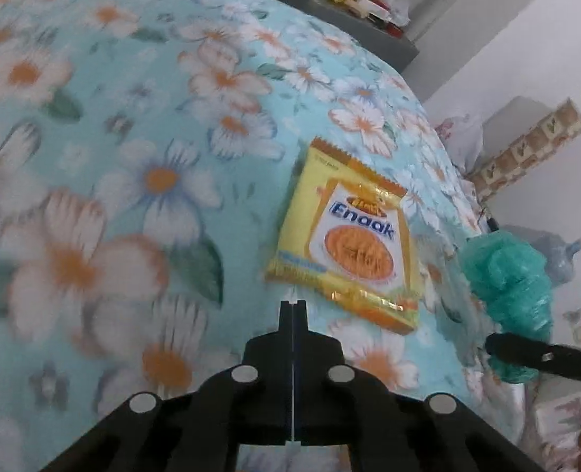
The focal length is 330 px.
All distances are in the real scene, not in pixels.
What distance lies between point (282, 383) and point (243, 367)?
0.011 metres

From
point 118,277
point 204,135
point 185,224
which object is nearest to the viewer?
point 118,277

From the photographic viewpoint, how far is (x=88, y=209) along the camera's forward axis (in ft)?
0.397

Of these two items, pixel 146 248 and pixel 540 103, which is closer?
pixel 146 248

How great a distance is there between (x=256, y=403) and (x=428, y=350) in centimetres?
15.4

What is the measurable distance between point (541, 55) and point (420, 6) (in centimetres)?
63.1

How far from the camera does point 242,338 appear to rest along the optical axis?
13.4cm

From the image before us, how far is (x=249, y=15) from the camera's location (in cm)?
28.7

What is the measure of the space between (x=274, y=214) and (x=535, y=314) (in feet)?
0.600

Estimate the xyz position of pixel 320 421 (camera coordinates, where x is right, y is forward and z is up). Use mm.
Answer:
(7, 67, -43)

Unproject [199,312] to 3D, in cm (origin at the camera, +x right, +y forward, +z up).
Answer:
(-3.8, 12.9, -3.2)

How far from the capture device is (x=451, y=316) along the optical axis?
218 millimetres

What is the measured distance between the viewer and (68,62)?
14.6 centimetres

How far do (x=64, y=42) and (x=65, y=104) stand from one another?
7.0 cm

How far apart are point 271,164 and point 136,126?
83 mm

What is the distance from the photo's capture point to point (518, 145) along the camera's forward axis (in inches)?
47.78

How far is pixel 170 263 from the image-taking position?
132mm

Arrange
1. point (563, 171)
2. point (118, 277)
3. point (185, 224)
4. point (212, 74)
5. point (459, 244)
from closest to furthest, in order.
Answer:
point (118, 277)
point (185, 224)
point (212, 74)
point (459, 244)
point (563, 171)

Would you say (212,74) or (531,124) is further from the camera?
(531,124)

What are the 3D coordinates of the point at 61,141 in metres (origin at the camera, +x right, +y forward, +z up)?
(-0.112, 0.125, 0.046)

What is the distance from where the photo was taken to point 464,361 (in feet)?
0.668

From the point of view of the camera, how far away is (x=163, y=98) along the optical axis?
6.83 inches

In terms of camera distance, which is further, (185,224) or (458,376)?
(458,376)
